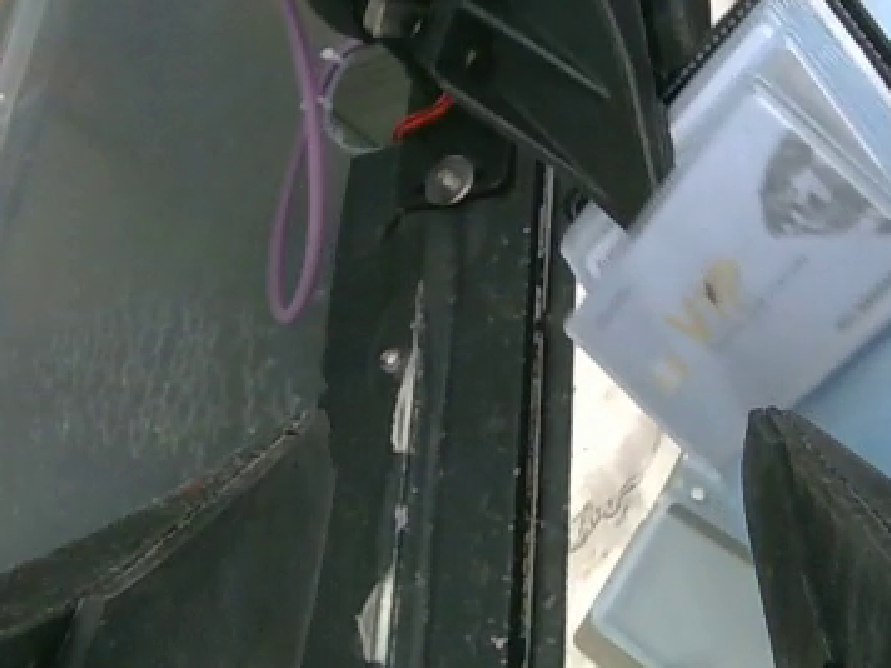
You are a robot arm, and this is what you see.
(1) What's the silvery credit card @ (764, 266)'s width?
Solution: Just about 5.6cm.
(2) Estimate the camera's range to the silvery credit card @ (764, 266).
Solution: It's 21.9cm away.
